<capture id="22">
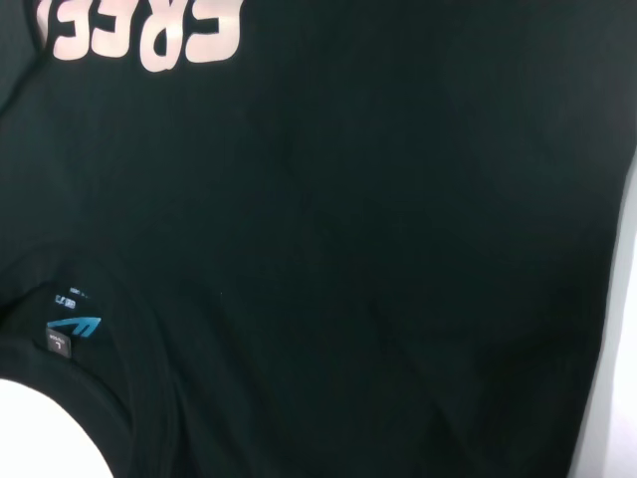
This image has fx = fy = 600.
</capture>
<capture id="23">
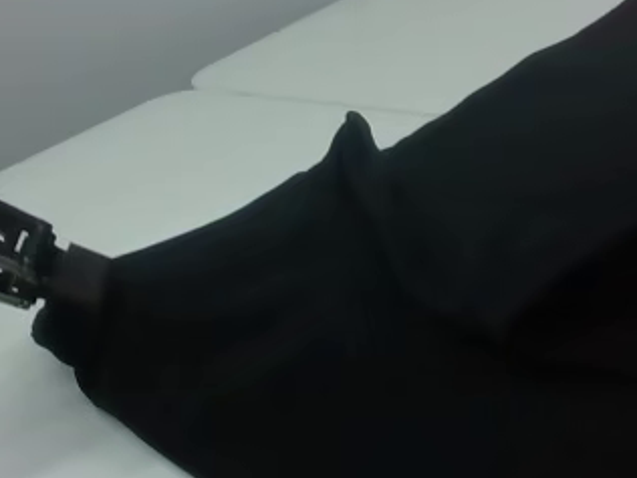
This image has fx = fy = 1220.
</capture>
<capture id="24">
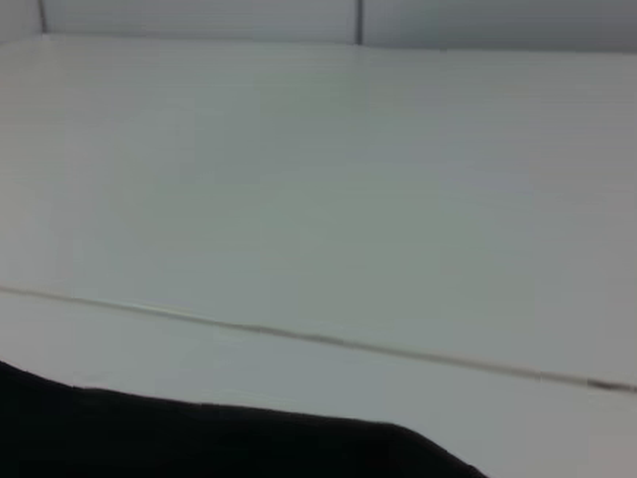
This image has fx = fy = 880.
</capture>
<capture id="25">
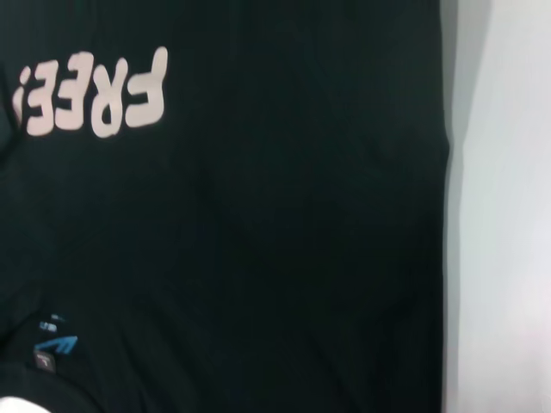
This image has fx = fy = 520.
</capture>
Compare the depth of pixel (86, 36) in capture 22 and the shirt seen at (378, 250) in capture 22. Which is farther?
Pixel (86, 36) in capture 22.
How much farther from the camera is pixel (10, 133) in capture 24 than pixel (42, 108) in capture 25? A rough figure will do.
30cm.
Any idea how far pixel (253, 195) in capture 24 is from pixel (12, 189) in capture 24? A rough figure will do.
~16cm.
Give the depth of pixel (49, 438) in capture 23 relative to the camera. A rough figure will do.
~44cm.
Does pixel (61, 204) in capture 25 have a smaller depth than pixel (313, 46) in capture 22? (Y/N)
N.
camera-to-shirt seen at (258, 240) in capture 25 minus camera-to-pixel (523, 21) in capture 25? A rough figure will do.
~6cm.
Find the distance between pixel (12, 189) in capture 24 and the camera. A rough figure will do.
~57cm.
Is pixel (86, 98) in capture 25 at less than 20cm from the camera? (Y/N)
N.
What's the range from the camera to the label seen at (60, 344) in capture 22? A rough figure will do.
~32cm.
